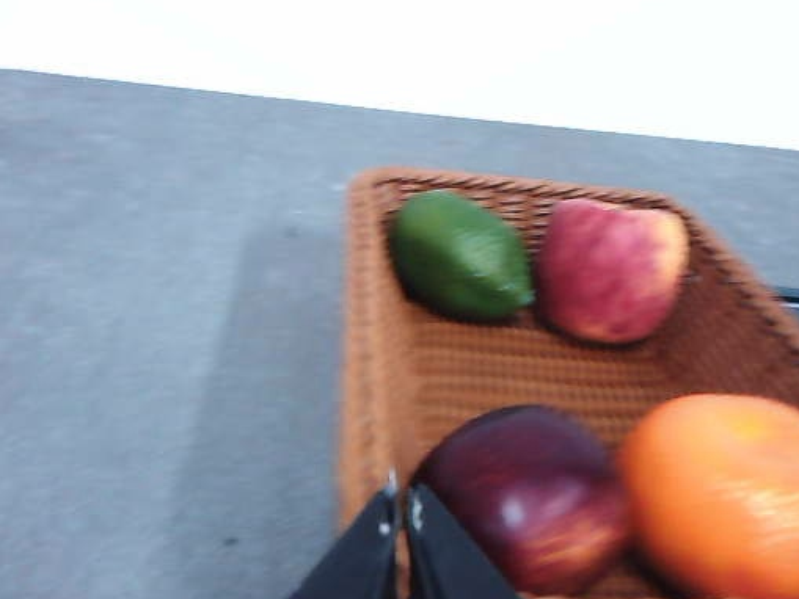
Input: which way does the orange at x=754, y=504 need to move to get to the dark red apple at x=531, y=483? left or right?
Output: left
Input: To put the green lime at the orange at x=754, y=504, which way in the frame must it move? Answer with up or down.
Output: down
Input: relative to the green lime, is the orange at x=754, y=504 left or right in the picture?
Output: right
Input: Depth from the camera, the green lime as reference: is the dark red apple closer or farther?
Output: closer
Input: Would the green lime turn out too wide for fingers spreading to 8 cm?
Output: no
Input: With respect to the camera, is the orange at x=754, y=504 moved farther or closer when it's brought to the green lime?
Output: farther
